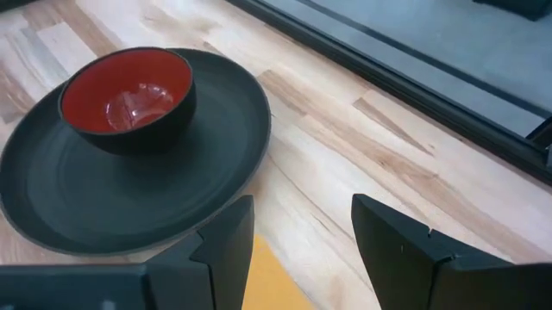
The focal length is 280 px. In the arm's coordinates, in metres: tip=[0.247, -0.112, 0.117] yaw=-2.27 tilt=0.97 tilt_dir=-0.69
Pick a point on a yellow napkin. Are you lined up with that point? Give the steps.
Yellow napkin: at (272, 292)
Spot straight below the gripper: (291, 275)
Gap right in the image: about -0.014 m
Gap up in the image: about -0.012 m
Image right, in the arm's axes = (cos(yaw), sin(yaw)) = (cos(-2.27), sin(-2.27)) = (-0.644, -0.765)
Image up, in the arm's axes = (-sin(yaw), cos(yaw)) = (0.765, -0.644)
Move = gap right * image right + gap up * image up = -0.014 * (-0.644, -0.765) + (-0.012) * (0.765, -0.644) = (0.000, 0.018) m
Goal = tip + move = (0.247, -0.112) + (0.000, 0.018) = (0.247, -0.094) m
Distance to move = sqrt(0.000^2 + 0.018^2) = 0.018 m
Lined up (within 0.02 m)? 0.018 < 0.02, so yes
